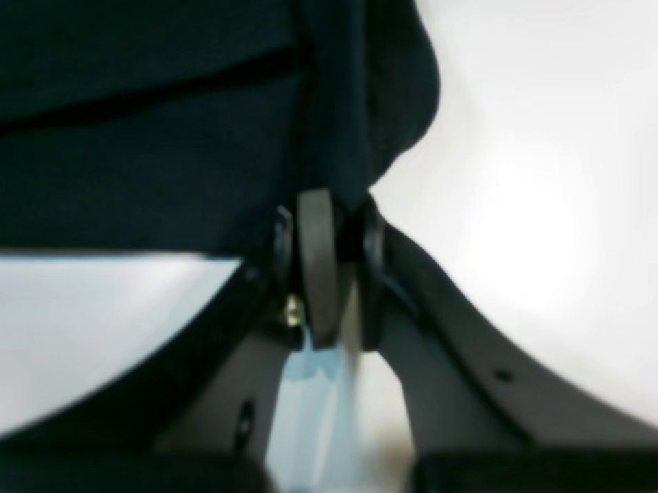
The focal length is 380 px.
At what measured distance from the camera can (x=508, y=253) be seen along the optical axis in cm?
11.9

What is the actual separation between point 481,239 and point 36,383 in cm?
14.7

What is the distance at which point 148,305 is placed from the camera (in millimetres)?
121

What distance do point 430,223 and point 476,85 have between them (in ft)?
0.159

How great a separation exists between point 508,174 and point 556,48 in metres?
0.047

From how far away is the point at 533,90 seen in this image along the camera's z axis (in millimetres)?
122

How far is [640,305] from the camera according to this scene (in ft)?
0.393

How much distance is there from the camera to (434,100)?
0.119m

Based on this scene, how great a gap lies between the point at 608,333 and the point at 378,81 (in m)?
0.110

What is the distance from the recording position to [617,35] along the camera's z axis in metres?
0.124

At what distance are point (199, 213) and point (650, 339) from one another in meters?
0.152

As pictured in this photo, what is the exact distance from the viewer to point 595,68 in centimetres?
12.3

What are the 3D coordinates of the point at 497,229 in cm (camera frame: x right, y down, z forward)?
(5.5, -0.6, 12.0)

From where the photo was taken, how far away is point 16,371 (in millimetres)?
119

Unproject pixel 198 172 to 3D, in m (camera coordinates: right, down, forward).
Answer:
(-0.041, -0.023, 0.119)

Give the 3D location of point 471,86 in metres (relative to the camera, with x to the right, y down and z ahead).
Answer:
(0.047, -0.053, 0.122)

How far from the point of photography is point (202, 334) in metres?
0.067

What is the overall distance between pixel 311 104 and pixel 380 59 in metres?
0.025
